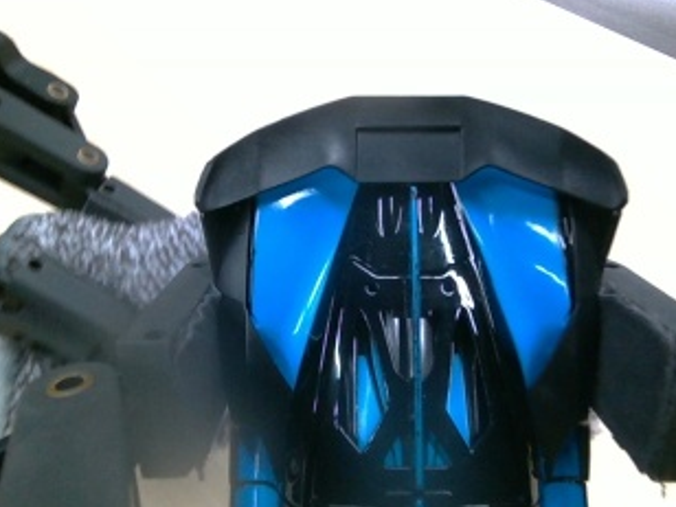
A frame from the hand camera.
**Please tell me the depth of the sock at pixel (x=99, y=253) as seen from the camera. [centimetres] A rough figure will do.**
11 cm

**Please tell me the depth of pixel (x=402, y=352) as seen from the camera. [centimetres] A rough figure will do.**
8 cm

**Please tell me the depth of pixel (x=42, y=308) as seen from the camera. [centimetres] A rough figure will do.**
10 cm

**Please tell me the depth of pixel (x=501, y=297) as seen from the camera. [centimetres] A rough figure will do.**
7 cm

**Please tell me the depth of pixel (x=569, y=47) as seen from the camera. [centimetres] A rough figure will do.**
35 cm

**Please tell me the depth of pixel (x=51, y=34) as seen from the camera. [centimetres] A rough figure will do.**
37 cm

